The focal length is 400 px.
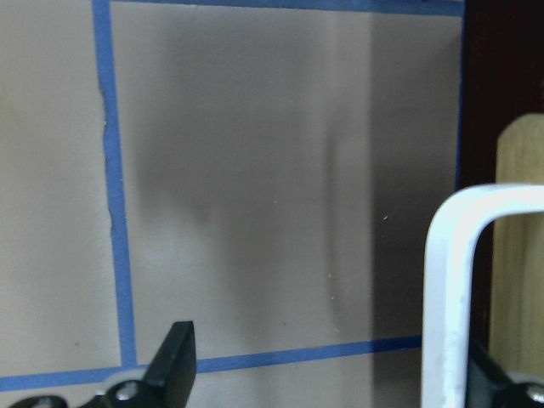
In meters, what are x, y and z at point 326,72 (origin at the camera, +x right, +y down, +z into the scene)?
(0.032, -0.088, 0.269)

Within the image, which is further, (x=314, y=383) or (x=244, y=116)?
(x=314, y=383)

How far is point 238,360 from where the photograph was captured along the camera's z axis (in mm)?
291

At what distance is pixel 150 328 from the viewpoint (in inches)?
10.82

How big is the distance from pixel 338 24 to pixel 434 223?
171mm

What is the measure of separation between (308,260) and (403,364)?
121mm

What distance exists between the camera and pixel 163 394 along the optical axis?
103mm

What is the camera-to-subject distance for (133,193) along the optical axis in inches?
10.16

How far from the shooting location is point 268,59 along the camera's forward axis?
0.26 m

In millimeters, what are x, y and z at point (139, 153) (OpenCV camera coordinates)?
(-89, -32, 255)

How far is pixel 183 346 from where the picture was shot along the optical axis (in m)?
0.12

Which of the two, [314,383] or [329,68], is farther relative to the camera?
[314,383]

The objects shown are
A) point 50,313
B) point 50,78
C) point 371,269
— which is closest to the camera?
point 50,78

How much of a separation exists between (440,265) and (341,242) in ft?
0.49

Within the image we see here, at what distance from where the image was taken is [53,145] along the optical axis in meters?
0.24

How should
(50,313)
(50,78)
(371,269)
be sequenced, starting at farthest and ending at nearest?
(371,269), (50,313), (50,78)

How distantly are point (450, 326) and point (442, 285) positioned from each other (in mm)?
14

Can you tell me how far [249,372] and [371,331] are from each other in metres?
0.10

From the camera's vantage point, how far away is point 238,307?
285 mm

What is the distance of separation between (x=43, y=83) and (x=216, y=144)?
108 millimetres

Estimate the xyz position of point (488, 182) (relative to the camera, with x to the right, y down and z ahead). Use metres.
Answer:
(0.144, -0.014, 0.273)

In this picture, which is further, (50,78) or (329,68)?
(329,68)

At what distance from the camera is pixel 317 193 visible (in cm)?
28.2
